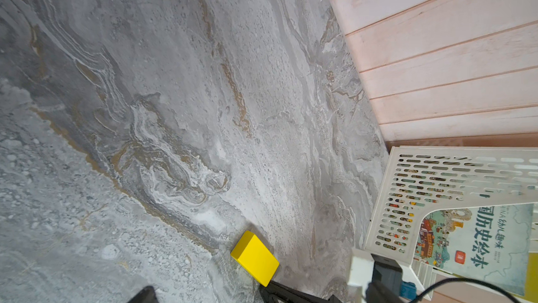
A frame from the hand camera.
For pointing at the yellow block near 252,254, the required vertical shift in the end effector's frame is down.
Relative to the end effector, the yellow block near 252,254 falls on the left.
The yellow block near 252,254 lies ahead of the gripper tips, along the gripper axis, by 10.2 cm.
